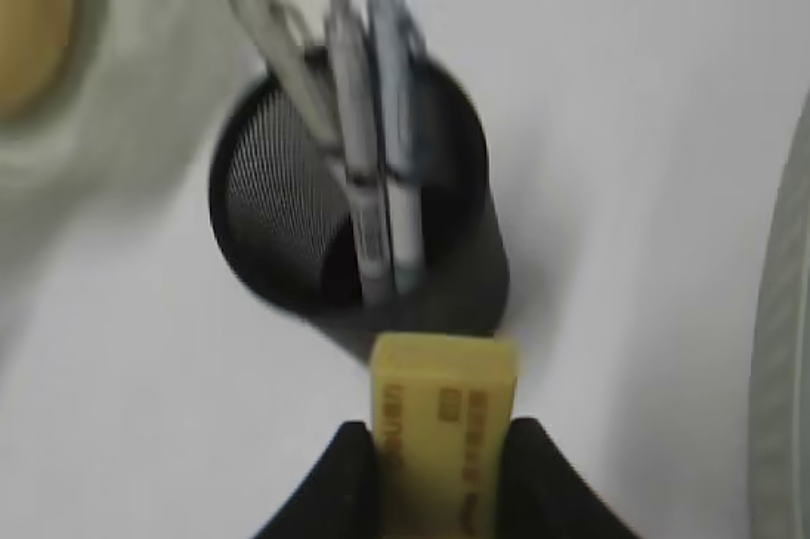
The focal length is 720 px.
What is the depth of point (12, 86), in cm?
32.1
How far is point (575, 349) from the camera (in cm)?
26.4
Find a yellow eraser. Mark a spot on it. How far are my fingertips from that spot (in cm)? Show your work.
Where the fingertips would meet: at (442, 478), depth ≈ 12.1 cm
Yellow eraser: at (442, 433), depth ≈ 10.4 cm
Ahead = object depth - fingertip depth = 10.4 - 12.1 = -1.7 cm
Right of the fingertips ≈ 0.0 cm
Down from the fingertips ≈ -1.0 cm
Total distance = √(ahead² + right² + down²) = √((-1.7)² + 0.0² + (-1.0)²) = 2.0 cm
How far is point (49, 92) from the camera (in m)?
0.353
